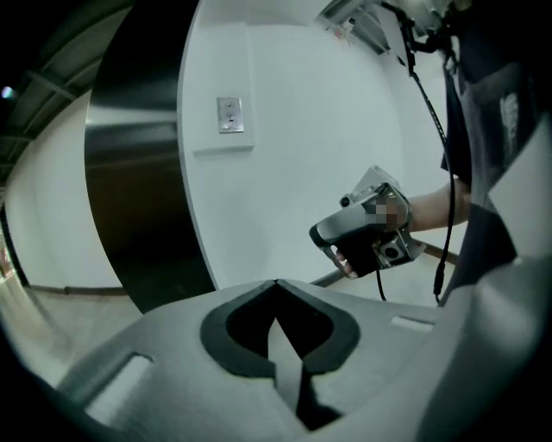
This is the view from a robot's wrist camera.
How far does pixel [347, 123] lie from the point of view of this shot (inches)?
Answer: 37.5
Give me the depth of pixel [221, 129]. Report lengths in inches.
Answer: 24.9
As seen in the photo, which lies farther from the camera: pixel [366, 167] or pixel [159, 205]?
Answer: pixel [366, 167]
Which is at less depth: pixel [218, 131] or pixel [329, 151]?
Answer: pixel [218, 131]
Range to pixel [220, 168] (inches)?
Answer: 27.5
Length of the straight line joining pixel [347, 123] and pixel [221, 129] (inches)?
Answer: 42.6
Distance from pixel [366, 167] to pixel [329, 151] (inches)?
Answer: 22.9
